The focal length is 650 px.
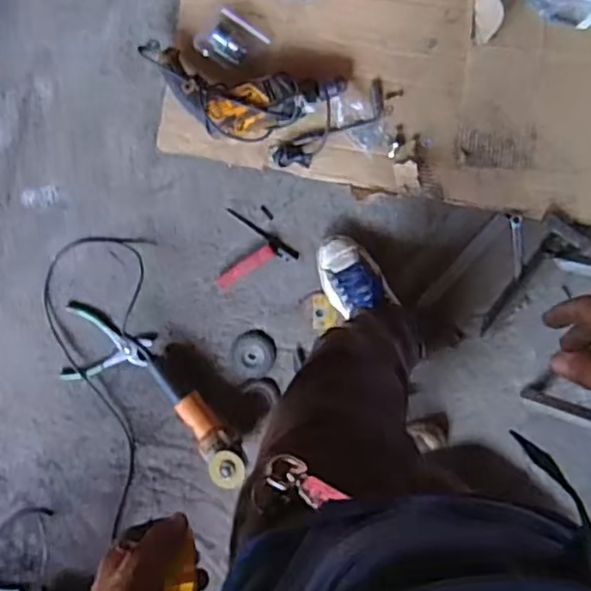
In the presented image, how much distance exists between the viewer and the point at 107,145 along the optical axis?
125.2 cm

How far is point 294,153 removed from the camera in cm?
120.6

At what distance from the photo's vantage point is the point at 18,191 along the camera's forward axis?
127.5cm

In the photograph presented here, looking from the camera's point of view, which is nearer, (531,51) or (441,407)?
(531,51)

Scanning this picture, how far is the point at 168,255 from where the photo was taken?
4.114ft

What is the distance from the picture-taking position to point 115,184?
126.8cm

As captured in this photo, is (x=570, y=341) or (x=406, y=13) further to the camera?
(x=406, y=13)

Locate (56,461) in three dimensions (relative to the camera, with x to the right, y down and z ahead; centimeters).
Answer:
(-48.1, 32.6, 134.4)

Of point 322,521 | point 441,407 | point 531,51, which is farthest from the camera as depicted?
point 441,407

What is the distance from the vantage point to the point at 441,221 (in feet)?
4.03

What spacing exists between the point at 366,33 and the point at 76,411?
3.062 feet

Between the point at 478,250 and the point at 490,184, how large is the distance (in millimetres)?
126

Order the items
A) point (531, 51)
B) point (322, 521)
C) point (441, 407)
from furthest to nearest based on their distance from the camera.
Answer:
point (441, 407) → point (531, 51) → point (322, 521)

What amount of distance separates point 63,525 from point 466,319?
89.5 centimetres

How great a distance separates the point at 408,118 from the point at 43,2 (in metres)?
0.76

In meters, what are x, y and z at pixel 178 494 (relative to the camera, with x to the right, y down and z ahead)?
(-0.232, 0.383, 1.333)

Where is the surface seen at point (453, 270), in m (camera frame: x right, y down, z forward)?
(0.297, -0.053, 1.241)

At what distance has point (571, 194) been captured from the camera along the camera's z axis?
1.22 m

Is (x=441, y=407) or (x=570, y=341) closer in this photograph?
(x=570, y=341)

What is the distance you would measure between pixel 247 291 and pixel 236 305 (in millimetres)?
34

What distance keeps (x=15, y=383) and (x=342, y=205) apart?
743 mm

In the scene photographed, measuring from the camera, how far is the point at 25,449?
4.409ft

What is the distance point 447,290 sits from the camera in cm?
124.1
